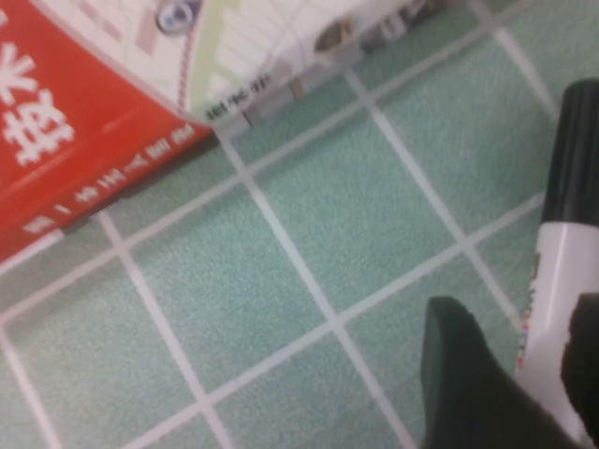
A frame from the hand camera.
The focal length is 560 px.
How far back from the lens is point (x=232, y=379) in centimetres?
about 15.0 cm
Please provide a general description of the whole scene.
A green surface divided by pale grid lines fills most of the view. A red and white printed item bearing Chinese characters lies at the upper left, and a white, pen-like object with a black end lies at the right. Dark gripper fingers are visible at the lower right.
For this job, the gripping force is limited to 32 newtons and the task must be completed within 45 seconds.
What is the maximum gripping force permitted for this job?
32 newtons
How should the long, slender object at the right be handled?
It should be grasped gently around its body, with the fingers closing across its narrow side.
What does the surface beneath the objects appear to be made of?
Tile, or a tile-like material
